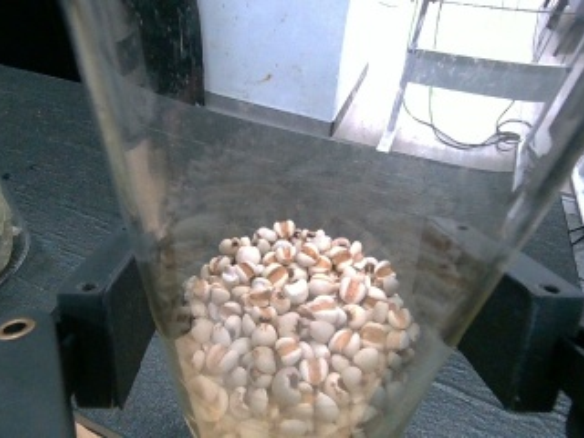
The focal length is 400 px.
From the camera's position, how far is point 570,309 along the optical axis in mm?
70

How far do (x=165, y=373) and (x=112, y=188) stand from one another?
11.5 cm

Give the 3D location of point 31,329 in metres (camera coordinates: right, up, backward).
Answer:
(-0.041, -0.017, -0.059)

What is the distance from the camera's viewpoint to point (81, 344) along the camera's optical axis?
0.215 ft

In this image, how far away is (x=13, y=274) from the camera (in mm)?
164

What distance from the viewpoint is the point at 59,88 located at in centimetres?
29.3

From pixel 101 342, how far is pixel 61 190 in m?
0.173

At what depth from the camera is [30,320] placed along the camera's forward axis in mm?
61

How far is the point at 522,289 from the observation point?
72mm

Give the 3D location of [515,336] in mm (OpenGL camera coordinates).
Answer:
(39, -21, -73)

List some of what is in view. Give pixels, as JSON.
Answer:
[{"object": "tall glass jar", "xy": [303, 274]}]

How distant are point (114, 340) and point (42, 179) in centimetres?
18.7

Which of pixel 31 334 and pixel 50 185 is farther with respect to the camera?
pixel 50 185

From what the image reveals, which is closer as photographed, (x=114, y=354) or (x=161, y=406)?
(x=114, y=354)

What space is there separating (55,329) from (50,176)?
18.8cm

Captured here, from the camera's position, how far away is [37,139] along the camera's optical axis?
0.242 metres

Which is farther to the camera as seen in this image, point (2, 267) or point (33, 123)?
point (33, 123)

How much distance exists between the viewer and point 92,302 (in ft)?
0.209
